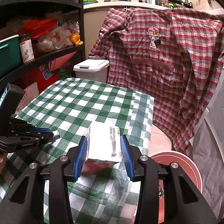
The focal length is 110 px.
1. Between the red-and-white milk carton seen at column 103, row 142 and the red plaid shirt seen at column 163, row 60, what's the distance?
About 57.4 cm apart.
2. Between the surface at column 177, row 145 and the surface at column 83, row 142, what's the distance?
About 60.4 cm apart.
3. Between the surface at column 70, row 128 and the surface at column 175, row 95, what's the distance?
About 57.0 cm apart.
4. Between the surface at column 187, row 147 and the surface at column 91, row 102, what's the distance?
About 50.0 cm apart.
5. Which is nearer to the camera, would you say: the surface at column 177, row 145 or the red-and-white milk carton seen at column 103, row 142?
The red-and-white milk carton seen at column 103, row 142 is in front.
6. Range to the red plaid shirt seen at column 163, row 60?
Approximately 48.6 cm.
